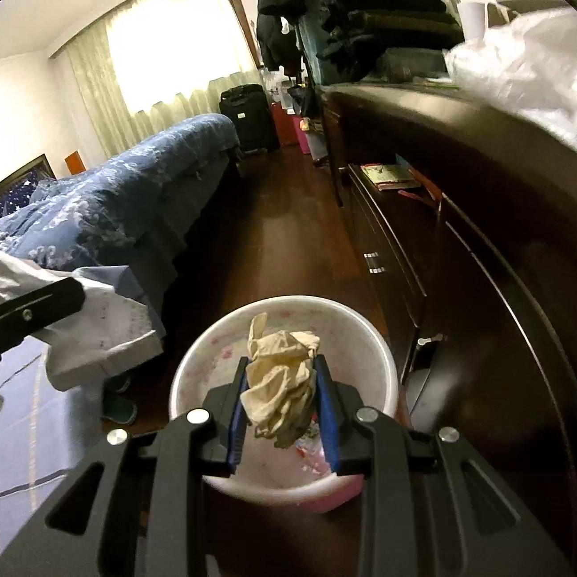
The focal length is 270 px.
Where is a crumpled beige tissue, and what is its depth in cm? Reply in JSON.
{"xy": [281, 386], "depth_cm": 9.1}
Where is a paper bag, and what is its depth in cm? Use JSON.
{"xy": [103, 337], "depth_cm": 12.8}
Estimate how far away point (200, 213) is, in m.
1.28
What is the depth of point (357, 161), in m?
0.77
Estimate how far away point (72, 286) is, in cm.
10.9
